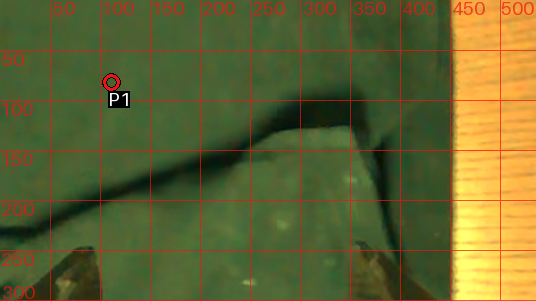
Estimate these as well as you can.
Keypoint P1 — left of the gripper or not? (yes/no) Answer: Yes.
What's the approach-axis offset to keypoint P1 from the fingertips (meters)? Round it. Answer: 0.17
